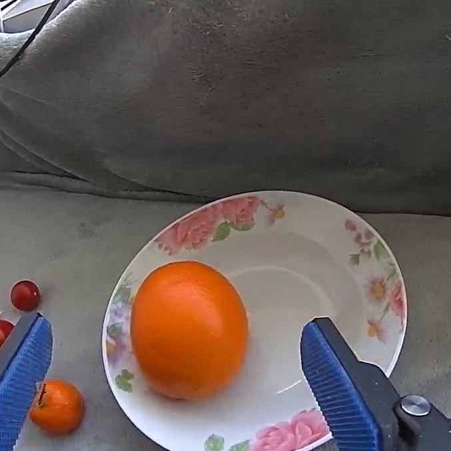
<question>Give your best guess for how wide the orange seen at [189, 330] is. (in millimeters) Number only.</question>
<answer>63</answer>
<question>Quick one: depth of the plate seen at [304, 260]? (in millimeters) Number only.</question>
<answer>255</answer>
